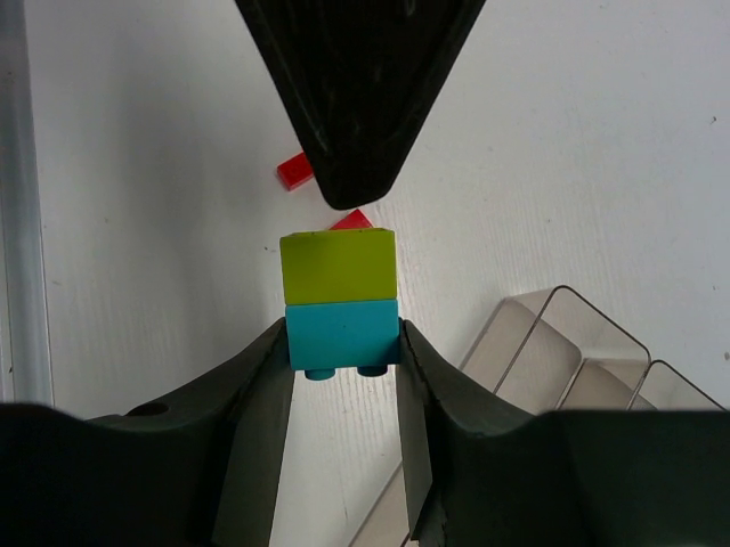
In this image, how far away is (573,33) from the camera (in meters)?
0.371

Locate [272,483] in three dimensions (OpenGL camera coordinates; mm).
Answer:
(-23, -50, -110)

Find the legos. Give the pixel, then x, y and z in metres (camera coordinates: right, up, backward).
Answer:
[338, 266], at (-0.007, 0.004, -0.123)

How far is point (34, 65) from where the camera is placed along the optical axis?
0.276 m

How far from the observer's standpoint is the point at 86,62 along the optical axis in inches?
11.15

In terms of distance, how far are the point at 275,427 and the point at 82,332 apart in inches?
8.14

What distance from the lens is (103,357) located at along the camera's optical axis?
262 mm

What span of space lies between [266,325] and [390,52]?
0.233m

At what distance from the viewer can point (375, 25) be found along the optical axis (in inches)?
2.68

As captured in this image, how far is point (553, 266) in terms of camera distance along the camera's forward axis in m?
0.335

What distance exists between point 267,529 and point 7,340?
0.762ft

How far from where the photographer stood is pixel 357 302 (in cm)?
12.4

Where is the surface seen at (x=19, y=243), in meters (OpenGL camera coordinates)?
(-0.204, 0.022, -0.260)

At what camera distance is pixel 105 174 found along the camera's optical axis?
27.6 cm

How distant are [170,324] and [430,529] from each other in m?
0.234

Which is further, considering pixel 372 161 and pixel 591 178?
pixel 591 178

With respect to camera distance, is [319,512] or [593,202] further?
[593,202]

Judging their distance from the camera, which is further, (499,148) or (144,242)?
(499,148)
